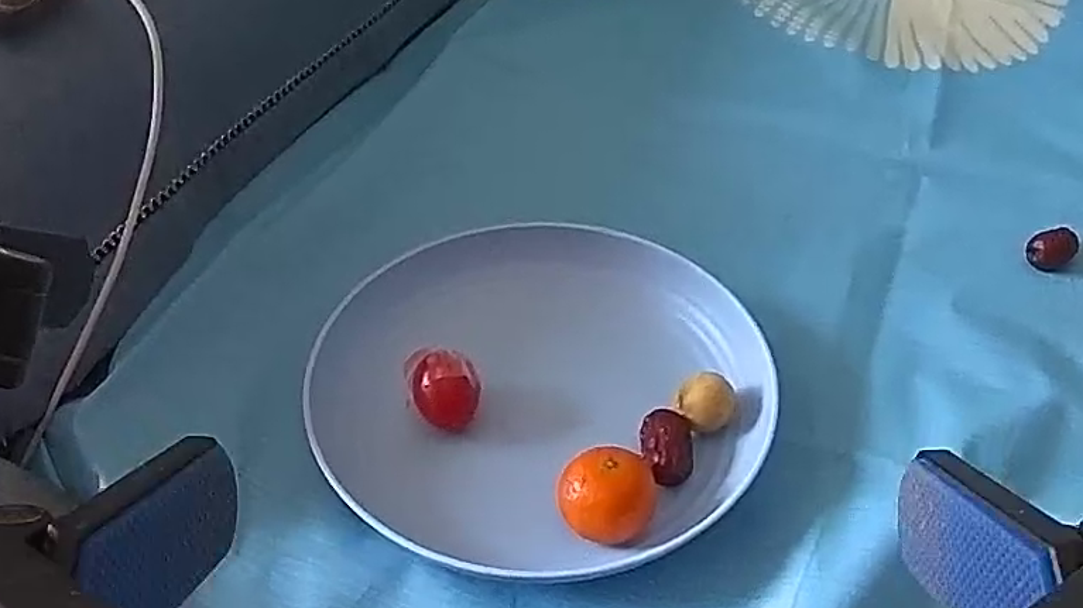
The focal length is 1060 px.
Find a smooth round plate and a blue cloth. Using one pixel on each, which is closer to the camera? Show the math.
Smooth round plate: pixel (581, 327), depth ~ 48.5 cm
Blue cloth: pixel (863, 199), depth ~ 57.0 cm
Compare the depths: 48.5 < 57.0
Answer: smooth round plate
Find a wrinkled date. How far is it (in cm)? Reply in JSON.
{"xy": [667, 442], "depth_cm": 41.8}
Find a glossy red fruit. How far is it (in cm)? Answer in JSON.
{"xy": [448, 391], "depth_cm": 43.2}
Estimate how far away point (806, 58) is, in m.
0.679
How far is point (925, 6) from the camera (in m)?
0.720
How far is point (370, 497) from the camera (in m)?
0.404
